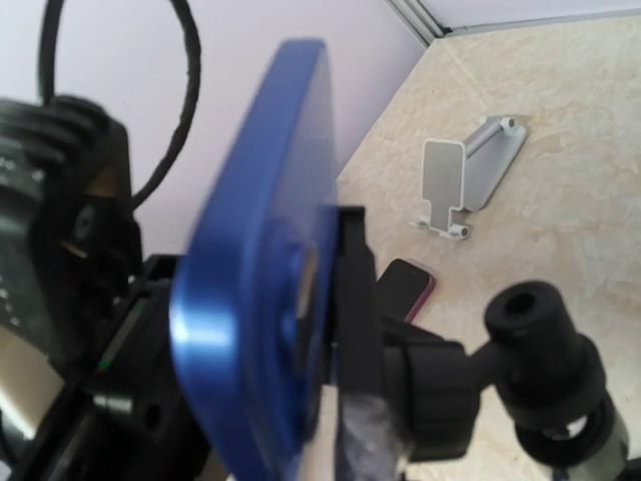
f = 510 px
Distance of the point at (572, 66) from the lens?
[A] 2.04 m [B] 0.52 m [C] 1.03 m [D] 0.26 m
B
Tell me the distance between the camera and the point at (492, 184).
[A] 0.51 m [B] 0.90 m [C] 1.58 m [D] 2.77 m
A
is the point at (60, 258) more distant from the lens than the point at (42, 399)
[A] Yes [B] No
B
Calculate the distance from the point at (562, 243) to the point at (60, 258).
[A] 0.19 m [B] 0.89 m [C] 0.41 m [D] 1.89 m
C
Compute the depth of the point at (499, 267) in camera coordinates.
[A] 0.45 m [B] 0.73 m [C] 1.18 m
A
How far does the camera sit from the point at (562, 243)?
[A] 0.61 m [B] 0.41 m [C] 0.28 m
B
